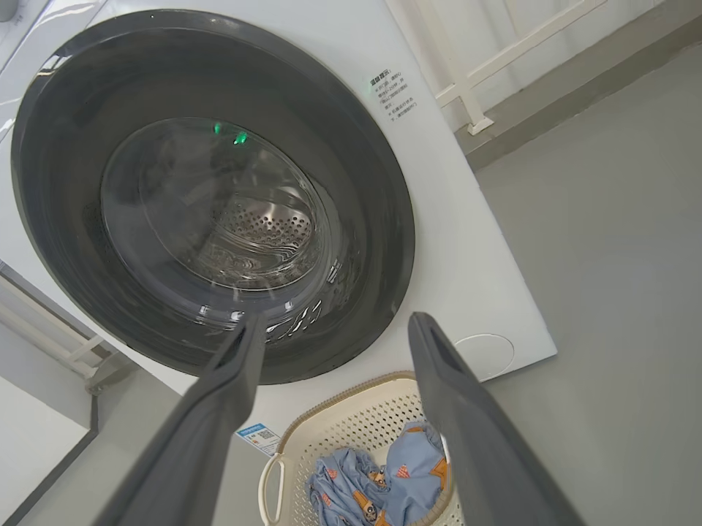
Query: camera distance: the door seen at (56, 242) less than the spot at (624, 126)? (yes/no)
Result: Yes.
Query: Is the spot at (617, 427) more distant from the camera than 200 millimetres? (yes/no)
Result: Yes.
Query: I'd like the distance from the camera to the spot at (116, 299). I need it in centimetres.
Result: About 47.5 centimetres.
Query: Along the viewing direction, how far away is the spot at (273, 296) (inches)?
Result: About 21.1 inches.
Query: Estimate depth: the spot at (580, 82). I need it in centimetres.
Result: About 105.2 centimetres.
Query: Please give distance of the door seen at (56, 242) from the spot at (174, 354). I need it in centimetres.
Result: About 21.3 centimetres.
